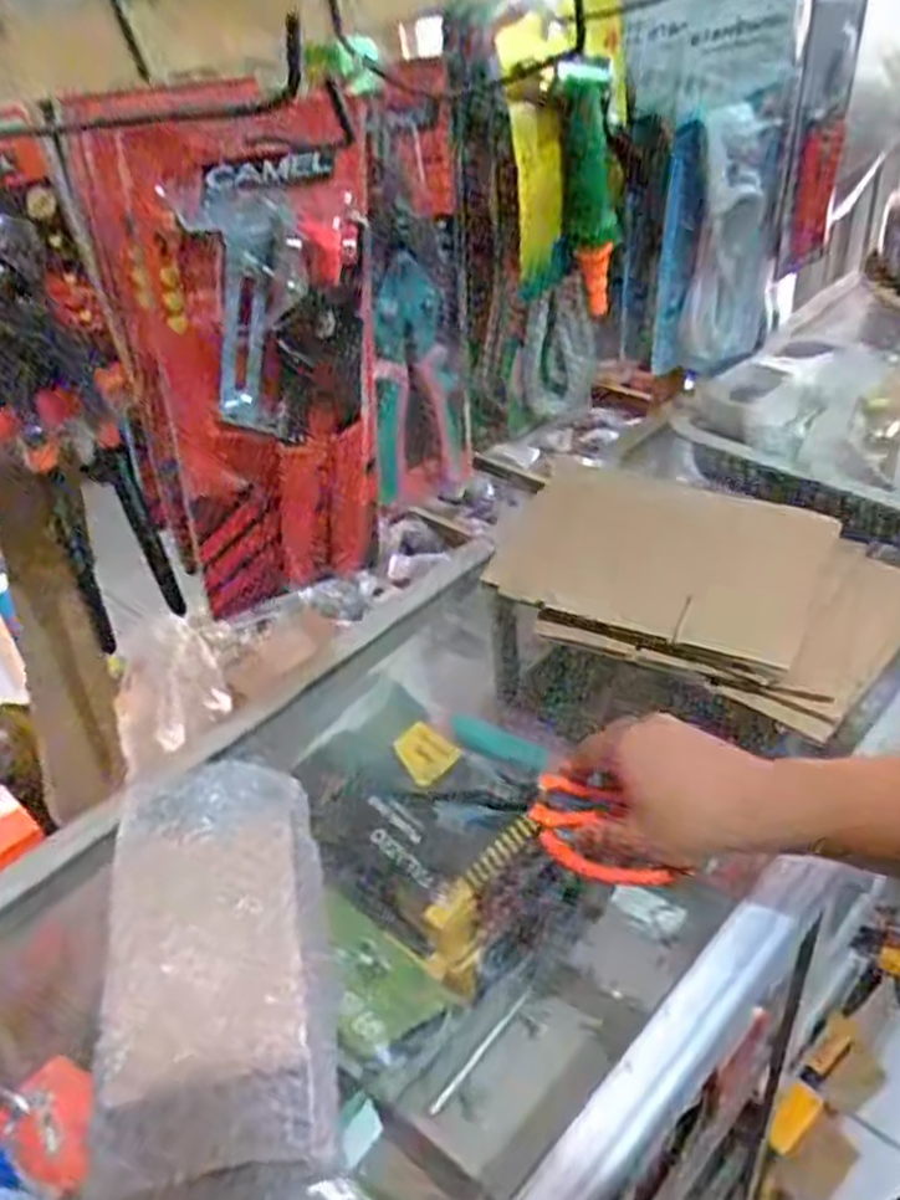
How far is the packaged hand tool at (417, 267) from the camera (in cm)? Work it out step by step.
Edges: (406, 94), (426, 500)
Real size across the view ≈ 27.5 cm
Size in pixels = √((426 − 406)² + (500 − 94)²) = 406 px
Focal length ≈ 920 px
Distance from the camera = focal length × real size / size in pixels = 920 × 27.5 / 406 = 62.3 cm
